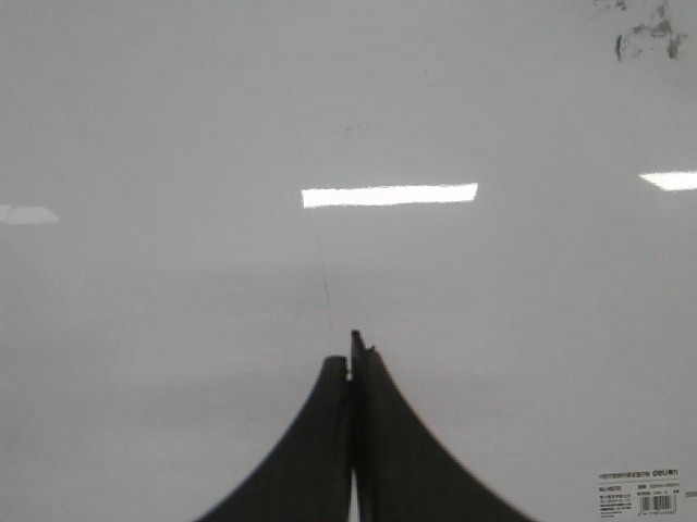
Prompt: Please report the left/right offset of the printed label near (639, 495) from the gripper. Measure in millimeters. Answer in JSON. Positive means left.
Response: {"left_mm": -157}

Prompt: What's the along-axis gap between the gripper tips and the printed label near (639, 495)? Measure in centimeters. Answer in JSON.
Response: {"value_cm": 13.2}

